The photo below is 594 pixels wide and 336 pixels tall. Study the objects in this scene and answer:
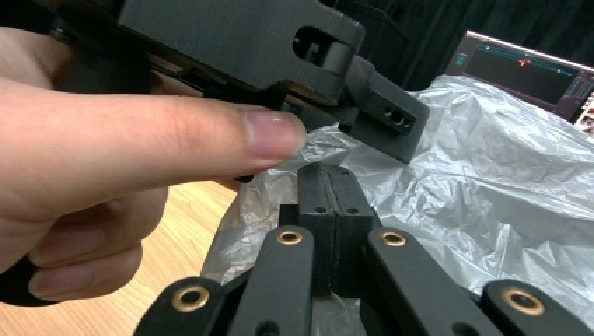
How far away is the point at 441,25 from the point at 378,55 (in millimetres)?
610

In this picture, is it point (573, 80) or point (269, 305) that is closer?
point (269, 305)

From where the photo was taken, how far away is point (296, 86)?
68mm

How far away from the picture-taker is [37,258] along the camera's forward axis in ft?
0.244

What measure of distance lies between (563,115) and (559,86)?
0.136m

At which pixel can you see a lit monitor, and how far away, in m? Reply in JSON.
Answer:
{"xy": [526, 69], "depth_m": 1.434}

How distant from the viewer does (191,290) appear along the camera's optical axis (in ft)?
0.227

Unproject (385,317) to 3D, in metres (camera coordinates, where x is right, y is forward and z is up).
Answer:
(0.024, 0.081, -0.040)

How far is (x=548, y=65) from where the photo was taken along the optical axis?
4.567 feet

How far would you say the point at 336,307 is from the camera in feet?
0.332

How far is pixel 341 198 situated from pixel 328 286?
0.097ft

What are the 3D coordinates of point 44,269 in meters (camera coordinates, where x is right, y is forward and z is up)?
(-0.065, 0.078, -0.026)

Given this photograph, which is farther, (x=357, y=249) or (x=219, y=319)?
(x=357, y=249)

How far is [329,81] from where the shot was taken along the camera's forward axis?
0.066 metres

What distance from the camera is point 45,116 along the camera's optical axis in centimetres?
5.3

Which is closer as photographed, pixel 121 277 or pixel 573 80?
pixel 121 277

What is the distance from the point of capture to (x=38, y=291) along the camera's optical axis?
0.078 m

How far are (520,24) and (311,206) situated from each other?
81.08 inches
